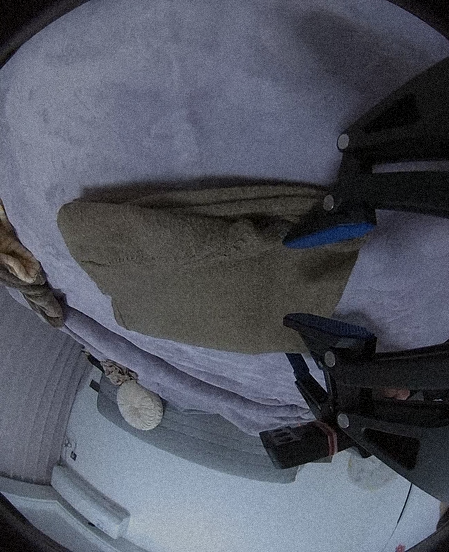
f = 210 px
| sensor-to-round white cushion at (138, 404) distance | 43.8 inches. |
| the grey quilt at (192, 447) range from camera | 41.1 inches. |
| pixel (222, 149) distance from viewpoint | 3.9 inches. |
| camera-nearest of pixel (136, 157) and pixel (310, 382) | Pixel (136, 157). |
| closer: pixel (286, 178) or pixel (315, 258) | Pixel (286, 178). |
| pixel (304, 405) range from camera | 26.0 inches. |
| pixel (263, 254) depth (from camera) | 5.5 inches. |
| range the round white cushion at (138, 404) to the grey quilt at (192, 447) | 17.9 inches. |
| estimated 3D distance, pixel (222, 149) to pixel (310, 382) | 10.5 inches. |
